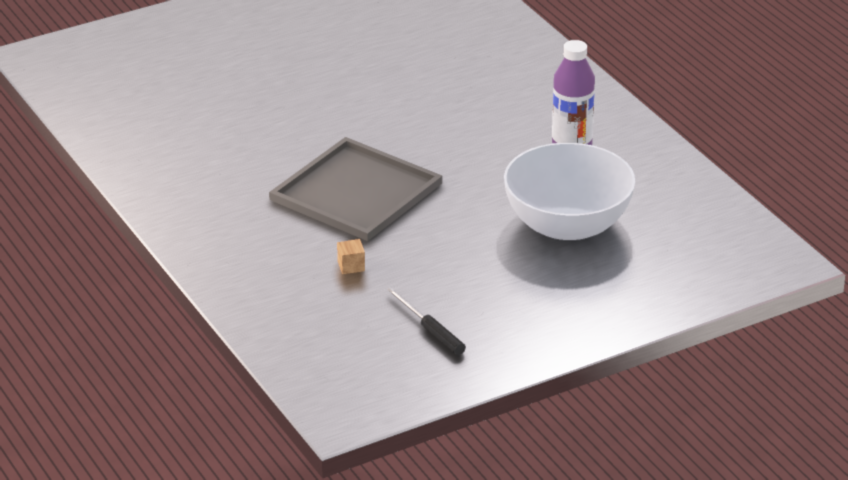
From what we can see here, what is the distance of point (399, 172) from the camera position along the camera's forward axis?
351.6 centimetres

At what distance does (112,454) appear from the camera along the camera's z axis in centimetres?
433.6

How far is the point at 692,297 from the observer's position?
129.65 inches

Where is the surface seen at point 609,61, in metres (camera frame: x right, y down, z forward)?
(0.370, -0.356, 5.334)

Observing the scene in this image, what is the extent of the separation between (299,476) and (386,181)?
3.035 ft

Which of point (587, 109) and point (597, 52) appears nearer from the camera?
point (587, 109)

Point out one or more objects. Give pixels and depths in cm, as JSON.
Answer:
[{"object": "bowl", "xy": [569, 189], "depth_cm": 346.2}, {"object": "tray", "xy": [356, 188], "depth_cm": 348.6}]

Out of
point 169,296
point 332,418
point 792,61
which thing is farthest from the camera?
point 792,61

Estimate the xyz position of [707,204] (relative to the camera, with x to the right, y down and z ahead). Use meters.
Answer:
(0.366, -0.046, 3.459)

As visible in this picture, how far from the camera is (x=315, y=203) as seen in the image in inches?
136.12

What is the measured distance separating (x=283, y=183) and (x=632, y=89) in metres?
1.878

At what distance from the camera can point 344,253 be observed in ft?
10.896

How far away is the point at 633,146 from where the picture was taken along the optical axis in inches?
140.62

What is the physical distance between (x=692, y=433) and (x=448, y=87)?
3.125 feet

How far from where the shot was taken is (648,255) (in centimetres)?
336.6

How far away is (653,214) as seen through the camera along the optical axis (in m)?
3.441

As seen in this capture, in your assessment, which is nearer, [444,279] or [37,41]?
[444,279]

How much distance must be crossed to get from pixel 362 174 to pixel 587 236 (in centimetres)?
33.2
